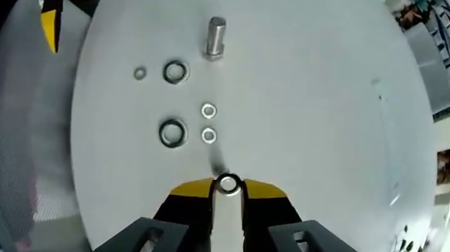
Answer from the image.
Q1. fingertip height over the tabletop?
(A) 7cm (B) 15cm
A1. A

